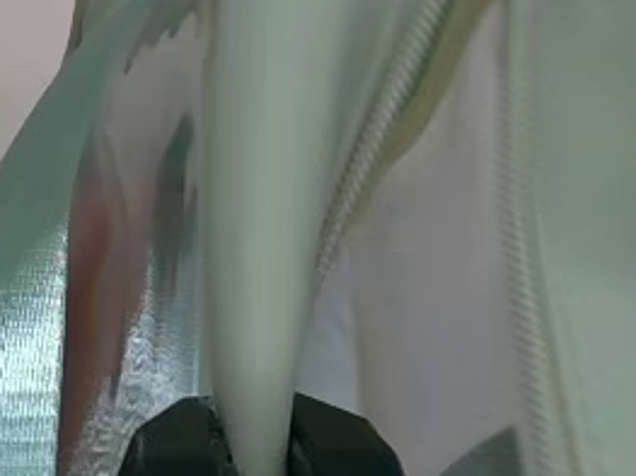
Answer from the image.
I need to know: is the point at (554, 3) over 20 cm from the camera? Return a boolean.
false

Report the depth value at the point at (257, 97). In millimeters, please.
It's roughly 98 mm from the lens.

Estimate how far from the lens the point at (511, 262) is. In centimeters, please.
It's 11.1 cm away.

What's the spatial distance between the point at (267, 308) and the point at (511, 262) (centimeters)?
It's about 3.5 cm.

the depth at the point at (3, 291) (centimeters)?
Depth: 11.8 cm.

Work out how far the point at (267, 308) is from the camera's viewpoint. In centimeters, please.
Close to 8.7 cm.

